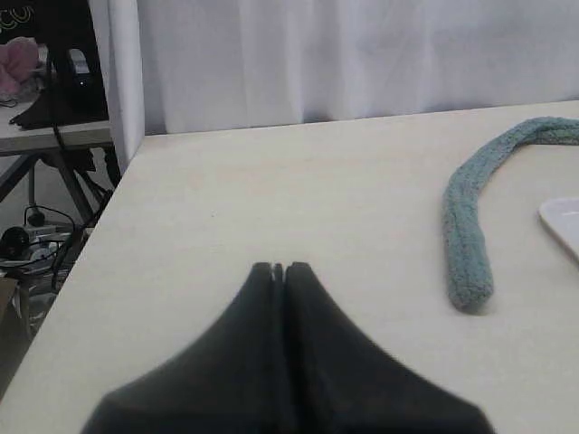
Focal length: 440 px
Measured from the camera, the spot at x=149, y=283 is forty-one centimetres away.
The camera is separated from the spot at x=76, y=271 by forty-three centimetres.
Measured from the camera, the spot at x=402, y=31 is sixty-four centimetres away.
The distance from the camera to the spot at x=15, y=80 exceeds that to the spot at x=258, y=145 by twenty-seven centimetres.
